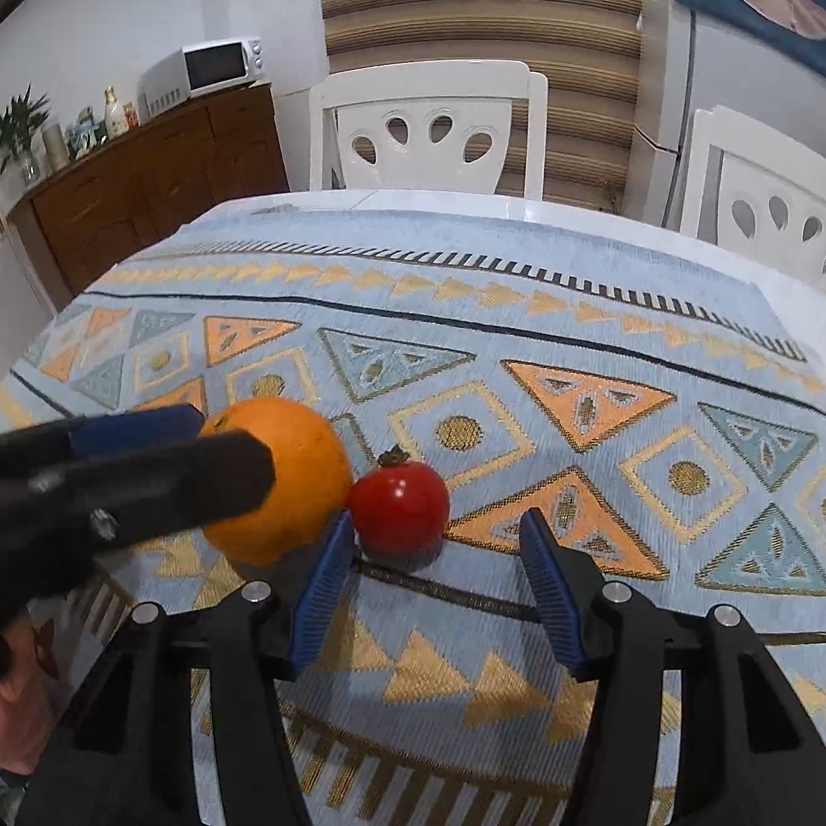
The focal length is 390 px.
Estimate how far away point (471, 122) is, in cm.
44.6
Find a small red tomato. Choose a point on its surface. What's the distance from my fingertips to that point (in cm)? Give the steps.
Where the fingertips would meet: at (438, 527), depth ≈ 12.9 cm
Small red tomato: at (401, 500), depth ≈ 11.7 cm
Forward = object depth - fingertip depth = 11.7 - 12.9 = -1.2 cm
Right of the fingertips ≈ -1.1 cm
Down from the fingertips ≈ -1.2 cm
Distance = √(forward² + right² + down²) = √((-1.2)² + (-1.1)² + (-1.2)²) = 2.0 cm
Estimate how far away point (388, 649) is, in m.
0.114
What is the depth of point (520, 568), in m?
0.129
